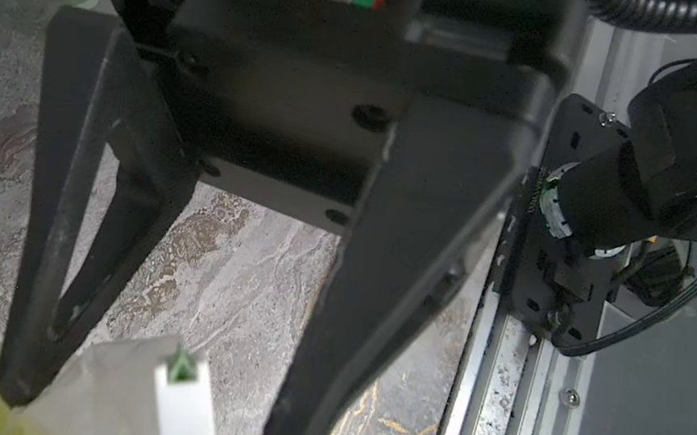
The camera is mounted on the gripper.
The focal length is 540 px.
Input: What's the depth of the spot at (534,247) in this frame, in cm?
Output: 44.6 centimetres
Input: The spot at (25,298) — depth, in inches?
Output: 4.2 inches
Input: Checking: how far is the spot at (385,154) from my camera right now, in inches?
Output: 4.3 inches
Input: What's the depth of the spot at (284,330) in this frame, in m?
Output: 0.346 metres
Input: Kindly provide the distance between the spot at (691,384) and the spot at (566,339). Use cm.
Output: 11.6 centimetres
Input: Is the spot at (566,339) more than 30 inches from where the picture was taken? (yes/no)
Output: no
